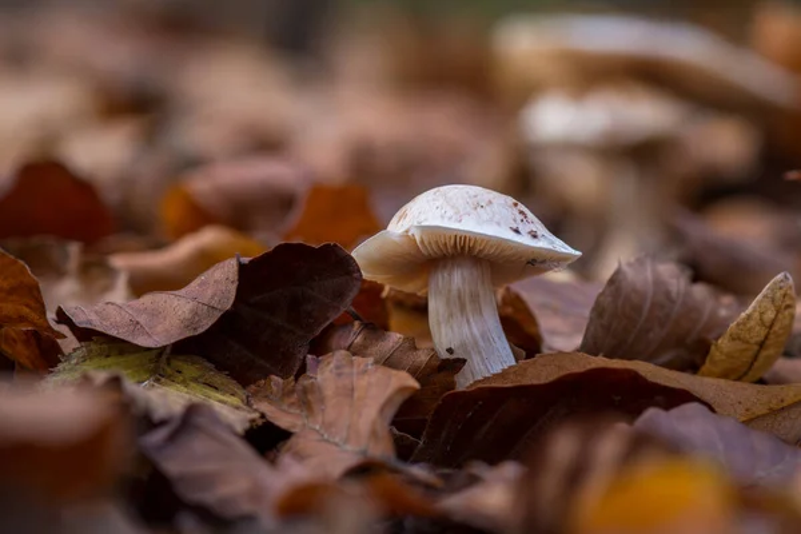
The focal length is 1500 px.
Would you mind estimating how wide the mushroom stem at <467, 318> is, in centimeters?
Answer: 1.5
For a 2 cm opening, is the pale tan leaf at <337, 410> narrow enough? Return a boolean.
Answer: False
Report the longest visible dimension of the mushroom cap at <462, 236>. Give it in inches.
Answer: 1.9
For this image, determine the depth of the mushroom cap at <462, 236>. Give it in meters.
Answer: 0.320
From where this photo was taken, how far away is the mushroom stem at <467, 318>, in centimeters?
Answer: 33.6
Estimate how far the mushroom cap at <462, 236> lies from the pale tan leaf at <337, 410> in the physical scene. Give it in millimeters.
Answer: 49
